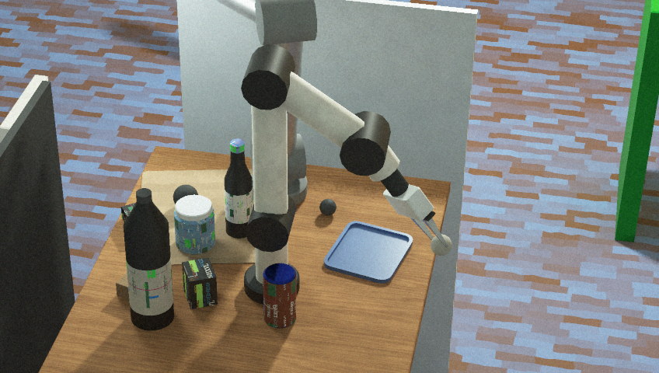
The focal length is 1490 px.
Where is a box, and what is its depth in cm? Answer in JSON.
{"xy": [200, 283], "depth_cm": 301.5}
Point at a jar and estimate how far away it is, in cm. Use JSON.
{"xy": [194, 224], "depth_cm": 313.8}
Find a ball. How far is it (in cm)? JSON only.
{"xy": [440, 246], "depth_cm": 295.6}
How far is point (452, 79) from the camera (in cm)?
358.1
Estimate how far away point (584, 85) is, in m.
5.430
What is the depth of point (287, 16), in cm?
296.7
